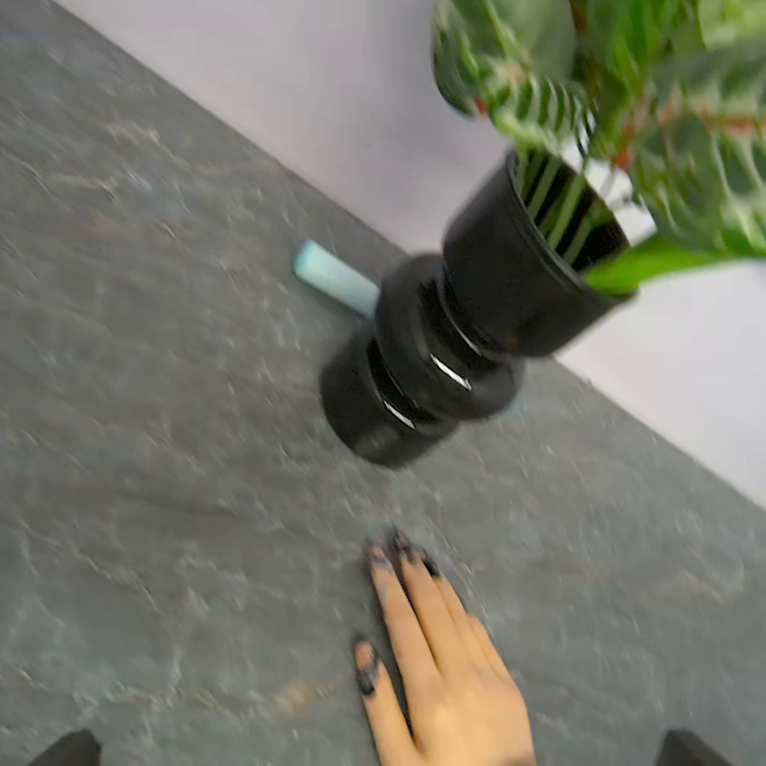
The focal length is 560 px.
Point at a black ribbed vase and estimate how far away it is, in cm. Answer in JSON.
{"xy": [483, 306], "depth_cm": 27.4}
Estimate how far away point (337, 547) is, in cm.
34.0
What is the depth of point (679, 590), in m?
0.52
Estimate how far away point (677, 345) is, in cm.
56.2
